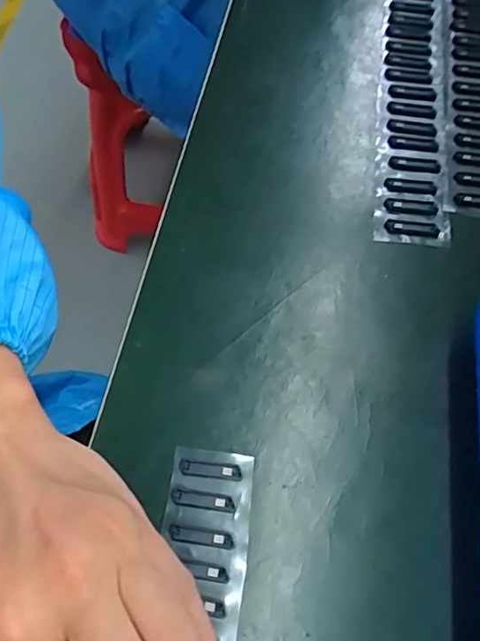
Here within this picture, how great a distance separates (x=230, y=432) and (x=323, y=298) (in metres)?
0.083

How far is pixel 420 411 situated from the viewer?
25.8 centimetres

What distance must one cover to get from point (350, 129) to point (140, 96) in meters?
0.548

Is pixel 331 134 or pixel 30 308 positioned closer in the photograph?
pixel 30 308

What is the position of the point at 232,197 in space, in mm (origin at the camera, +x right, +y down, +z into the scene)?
(-5, -69, 321)

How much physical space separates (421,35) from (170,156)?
3.316 ft

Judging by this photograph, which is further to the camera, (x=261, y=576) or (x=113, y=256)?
(x=113, y=256)

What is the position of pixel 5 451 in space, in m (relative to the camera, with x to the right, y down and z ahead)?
(-0.088, 0.049, 0.203)

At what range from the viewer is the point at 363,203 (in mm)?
309

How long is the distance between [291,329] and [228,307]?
3.3 centimetres

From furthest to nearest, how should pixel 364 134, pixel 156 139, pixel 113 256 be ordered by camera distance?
pixel 156 139, pixel 113 256, pixel 364 134

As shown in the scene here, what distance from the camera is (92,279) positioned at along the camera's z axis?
4.144ft

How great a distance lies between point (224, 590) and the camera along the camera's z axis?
0.220 m

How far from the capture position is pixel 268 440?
0.249 metres

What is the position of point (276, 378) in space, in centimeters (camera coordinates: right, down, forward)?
(1.7, 2.7, 26.2)

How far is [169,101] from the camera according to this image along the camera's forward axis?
76.5 centimetres

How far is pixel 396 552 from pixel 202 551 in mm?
81

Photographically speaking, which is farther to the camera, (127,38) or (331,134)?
(127,38)

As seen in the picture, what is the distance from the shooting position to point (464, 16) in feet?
1.247

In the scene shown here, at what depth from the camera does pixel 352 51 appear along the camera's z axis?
1.175 ft

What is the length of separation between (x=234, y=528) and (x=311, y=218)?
0.164 metres

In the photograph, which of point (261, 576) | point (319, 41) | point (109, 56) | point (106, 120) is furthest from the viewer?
point (106, 120)

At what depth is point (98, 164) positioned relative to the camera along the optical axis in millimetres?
1041
